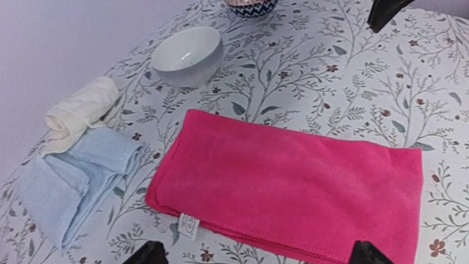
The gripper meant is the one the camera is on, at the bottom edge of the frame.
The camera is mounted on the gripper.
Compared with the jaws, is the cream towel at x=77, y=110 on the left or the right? left
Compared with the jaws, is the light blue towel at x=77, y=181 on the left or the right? left
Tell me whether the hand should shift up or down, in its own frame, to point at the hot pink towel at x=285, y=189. down
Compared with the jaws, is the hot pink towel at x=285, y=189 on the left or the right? right
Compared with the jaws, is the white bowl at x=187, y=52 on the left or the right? left
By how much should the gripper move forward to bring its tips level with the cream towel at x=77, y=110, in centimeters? 27.3
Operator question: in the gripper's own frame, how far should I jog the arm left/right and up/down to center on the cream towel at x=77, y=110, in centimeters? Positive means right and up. -27.4, -6.5
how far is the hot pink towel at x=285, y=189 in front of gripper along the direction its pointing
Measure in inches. 6.5
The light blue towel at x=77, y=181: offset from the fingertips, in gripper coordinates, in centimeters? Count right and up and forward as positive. -24.7, -13.5, 19.2
